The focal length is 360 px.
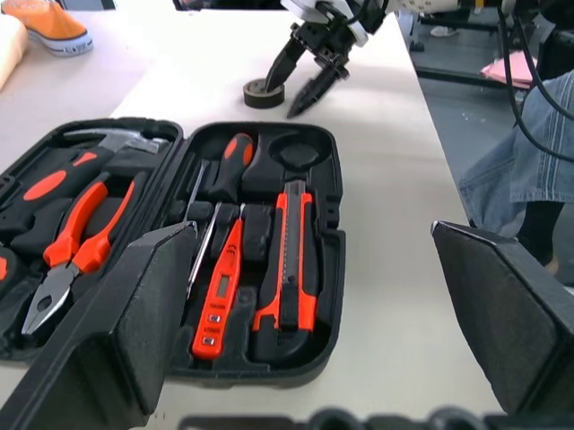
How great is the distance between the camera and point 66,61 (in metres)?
0.495

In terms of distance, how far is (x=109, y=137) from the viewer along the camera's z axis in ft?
1.133

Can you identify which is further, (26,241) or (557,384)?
(26,241)

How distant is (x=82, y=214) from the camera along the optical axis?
0.897 feet

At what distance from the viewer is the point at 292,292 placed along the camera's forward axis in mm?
225

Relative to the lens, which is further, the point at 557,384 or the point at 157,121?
the point at 157,121

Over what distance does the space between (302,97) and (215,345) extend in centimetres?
28.7

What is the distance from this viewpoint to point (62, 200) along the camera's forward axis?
11.23 inches

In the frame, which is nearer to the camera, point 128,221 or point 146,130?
point 128,221

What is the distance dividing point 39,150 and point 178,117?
0.135 metres

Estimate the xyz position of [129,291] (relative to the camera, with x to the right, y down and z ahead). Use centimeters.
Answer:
(-2.8, 1.4, 6.4)

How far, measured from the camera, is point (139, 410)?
6.8 cm

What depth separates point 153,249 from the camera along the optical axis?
0.244 feet

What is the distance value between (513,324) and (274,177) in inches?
9.69

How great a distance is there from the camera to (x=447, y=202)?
1.001ft

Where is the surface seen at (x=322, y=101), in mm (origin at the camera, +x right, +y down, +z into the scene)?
(42, -136, 421)

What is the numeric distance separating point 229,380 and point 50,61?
528 mm

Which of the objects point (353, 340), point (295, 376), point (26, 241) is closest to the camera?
point (295, 376)

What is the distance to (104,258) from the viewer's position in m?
0.242

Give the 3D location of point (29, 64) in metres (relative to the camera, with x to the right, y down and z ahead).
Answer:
(-0.355, -0.209, 0.484)

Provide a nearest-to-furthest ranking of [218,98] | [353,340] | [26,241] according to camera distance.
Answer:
[353,340] → [26,241] → [218,98]

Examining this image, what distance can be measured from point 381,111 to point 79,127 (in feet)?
1.064

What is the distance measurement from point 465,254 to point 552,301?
0.082 ft
